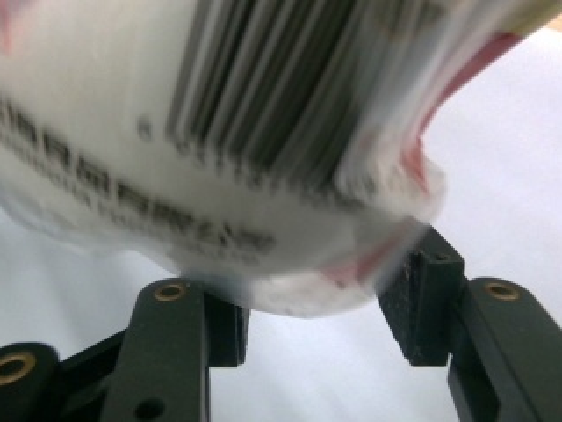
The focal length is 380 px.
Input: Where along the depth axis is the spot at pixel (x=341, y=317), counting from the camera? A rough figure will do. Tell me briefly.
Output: Its depth is about 192 millimeters.
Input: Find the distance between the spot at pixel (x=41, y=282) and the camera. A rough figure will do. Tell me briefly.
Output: Approximately 228 millimeters.
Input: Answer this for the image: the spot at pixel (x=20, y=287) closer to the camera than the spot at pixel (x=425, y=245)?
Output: No.
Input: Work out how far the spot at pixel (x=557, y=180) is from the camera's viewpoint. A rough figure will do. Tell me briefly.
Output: Close to 224 millimeters.
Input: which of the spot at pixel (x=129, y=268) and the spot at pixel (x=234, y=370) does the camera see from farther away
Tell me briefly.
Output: The spot at pixel (x=129, y=268) is deeper.
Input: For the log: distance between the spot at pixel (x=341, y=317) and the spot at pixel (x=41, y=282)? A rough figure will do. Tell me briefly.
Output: roughly 179 millimeters
